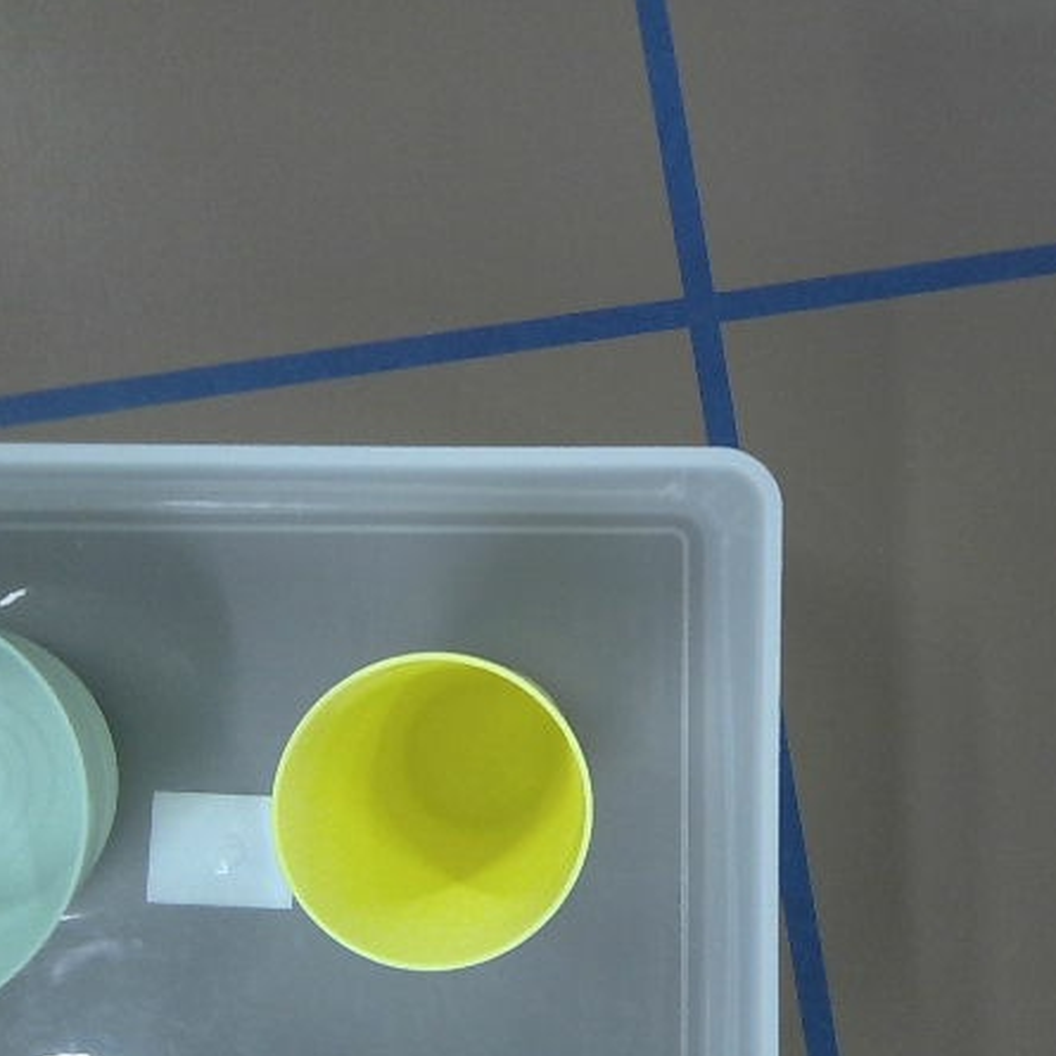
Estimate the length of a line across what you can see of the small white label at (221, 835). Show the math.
Real size ≈ 3.4 cm
Edge pixels: (218, 906), (223, 797)
Apparent size = √((223 - 218)² + (906 - 797)²) = 109 px
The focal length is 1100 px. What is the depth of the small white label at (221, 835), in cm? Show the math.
Depth = focal length · real size / apparent size = 1100 · 3.4 / 109 = 34.3 cm
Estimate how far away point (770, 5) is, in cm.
36.2
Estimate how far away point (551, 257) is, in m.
0.36
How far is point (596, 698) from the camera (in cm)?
35.1
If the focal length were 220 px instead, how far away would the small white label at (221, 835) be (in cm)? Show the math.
Depth = focal length · real size / apparent size = 220 · 3.4 / 109 = 6.9 cm
